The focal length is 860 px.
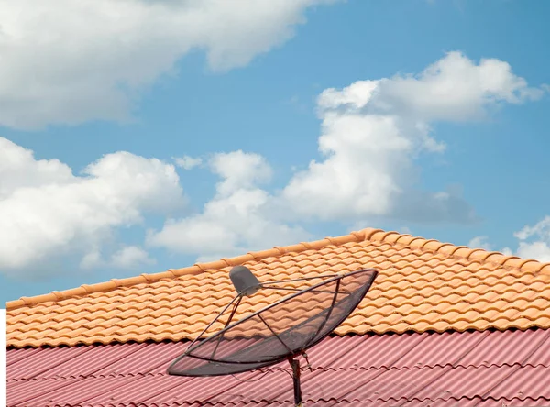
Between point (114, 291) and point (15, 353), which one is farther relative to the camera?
point (114, 291)

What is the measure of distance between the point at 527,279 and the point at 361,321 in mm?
3103

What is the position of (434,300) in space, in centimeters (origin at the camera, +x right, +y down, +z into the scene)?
(261, 158, 1398)

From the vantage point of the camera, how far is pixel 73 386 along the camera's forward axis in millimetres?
13023

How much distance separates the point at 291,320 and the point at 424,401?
2035 mm

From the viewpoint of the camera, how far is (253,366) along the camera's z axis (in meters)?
9.76

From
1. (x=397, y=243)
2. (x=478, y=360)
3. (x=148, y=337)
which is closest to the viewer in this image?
(x=478, y=360)

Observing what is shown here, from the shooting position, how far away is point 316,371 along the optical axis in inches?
476

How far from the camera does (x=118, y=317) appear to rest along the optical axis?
52.7 feet

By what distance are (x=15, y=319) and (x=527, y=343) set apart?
34.5 ft

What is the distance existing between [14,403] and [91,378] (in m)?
1.37

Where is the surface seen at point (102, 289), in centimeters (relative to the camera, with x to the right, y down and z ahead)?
(-368, 183, 1825)

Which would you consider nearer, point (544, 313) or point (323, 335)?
point (323, 335)

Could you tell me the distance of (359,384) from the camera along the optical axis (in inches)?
444

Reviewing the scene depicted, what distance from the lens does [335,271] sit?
16.4m

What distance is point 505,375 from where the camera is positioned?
10750mm

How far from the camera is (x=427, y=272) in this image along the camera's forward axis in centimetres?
1567

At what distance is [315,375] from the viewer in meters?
11.9

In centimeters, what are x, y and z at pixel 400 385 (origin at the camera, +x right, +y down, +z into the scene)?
(161, 233, 1099)

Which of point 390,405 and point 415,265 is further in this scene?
point 415,265

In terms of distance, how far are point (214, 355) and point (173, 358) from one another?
3.77 meters

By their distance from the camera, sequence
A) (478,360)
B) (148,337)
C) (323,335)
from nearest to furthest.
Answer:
(323,335), (478,360), (148,337)

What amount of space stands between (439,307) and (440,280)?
5.09 ft
